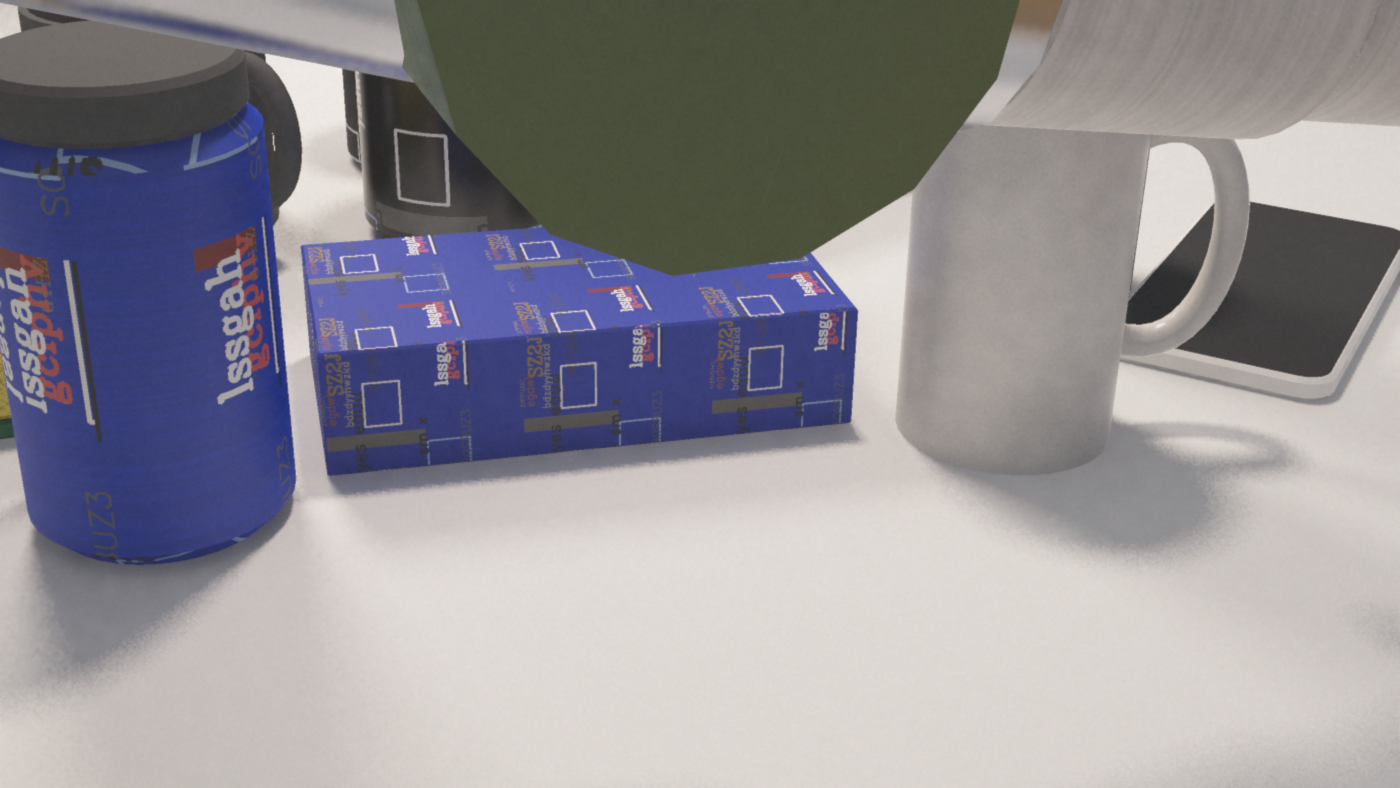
| camera-to-phone at (1276,300) distance | 62.6 cm |
| closest between the box at (559,349) and the jar at (139,294) | the jar |
| deeper object, the mug at (1039,291) vs the spot at (374,200) | the spot at (374,200) |
| distance the phone at (1276,300) to the spot at (50,469) | 40.8 cm |
| the spot at (1219,225) distance to camera | 53.2 cm |
